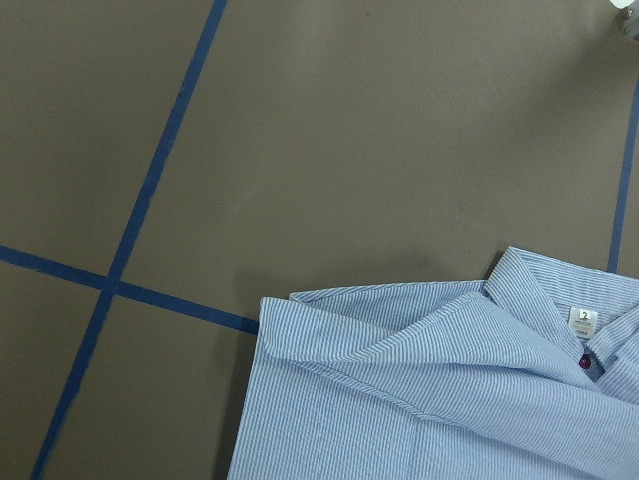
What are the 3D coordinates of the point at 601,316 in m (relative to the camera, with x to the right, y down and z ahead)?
(0.244, 0.064, 0.402)

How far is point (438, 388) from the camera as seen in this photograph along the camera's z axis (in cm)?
33.7

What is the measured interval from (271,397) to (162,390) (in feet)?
0.248

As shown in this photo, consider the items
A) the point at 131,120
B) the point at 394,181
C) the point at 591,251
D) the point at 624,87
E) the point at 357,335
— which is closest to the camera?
the point at 357,335

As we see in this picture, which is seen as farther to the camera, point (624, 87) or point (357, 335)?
point (624, 87)

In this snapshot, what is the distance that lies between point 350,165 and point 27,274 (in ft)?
0.814

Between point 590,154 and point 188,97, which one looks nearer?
point 188,97

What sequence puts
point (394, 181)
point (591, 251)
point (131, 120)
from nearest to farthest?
point (131, 120), point (394, 181), point (591, 251)

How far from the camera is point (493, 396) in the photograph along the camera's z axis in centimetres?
34.9

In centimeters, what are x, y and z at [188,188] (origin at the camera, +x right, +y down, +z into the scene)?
(-9.9, -4.1, 34.8)

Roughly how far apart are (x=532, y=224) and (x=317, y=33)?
0.246 metres

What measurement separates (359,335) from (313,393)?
56 mm

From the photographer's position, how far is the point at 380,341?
0.318 metres

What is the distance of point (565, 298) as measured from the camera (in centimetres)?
39.6

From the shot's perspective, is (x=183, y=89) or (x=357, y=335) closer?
(x=357, y=335)

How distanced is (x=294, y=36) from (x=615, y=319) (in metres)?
0.367

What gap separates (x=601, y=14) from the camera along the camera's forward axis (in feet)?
1.493

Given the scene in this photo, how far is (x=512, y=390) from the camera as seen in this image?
0.352 m

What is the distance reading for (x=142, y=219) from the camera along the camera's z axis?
1.108ft

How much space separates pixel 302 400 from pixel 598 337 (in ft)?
0.857

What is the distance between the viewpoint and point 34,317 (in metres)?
0.314

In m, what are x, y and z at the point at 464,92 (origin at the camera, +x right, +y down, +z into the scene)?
(0.128, -0.132, 0.409)

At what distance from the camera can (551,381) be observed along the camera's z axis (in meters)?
0.363
